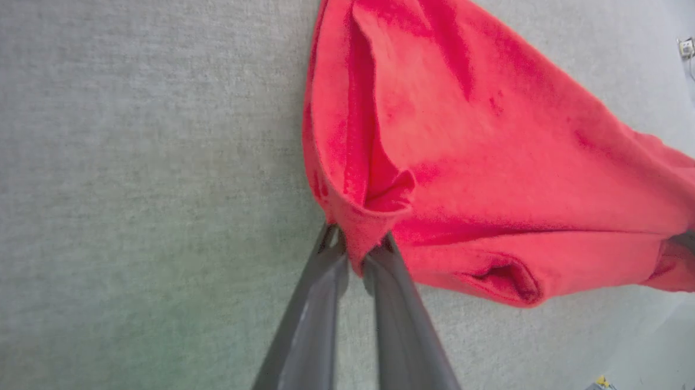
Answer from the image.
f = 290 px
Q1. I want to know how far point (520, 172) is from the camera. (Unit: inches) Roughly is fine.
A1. 7 in

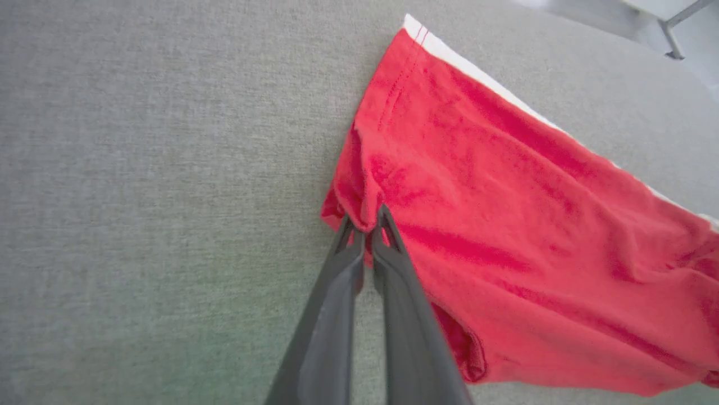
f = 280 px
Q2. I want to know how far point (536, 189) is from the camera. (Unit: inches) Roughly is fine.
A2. 7 in

